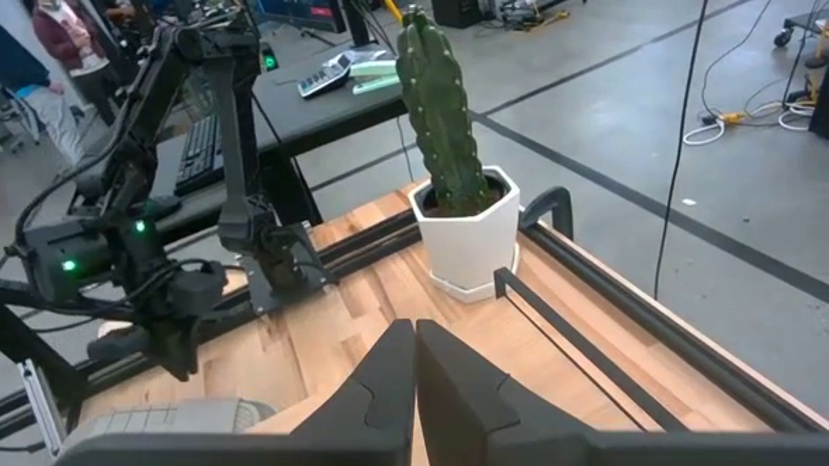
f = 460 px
Question: To center the cactus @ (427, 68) on the gripper's axis, what sideways and vertical motion is required? (Unit: cm)
Answer: Right by 4.1 centimeters / up by 7.2 centimeters.

Question: Suppose you drive the end effector forward by 93 centimeters. Would you still come up short of the cactus?
Answer: No.

